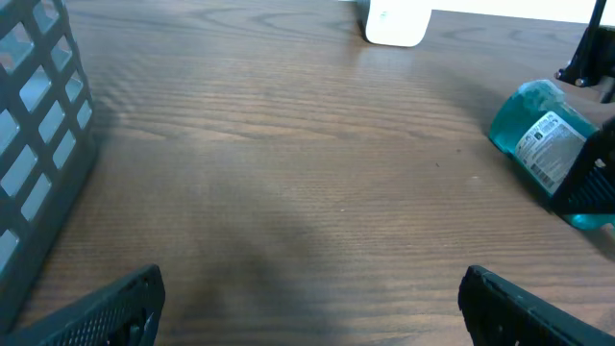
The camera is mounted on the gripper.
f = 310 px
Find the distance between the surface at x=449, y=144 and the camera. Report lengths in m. 0.325 m
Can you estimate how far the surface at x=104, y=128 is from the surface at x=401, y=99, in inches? 12.1 in
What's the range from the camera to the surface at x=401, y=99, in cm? 36.6 cm
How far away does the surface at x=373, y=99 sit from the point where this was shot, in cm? 35.9 cm
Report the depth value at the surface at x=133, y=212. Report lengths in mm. 227 mm
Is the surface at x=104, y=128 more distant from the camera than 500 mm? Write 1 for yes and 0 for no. 0
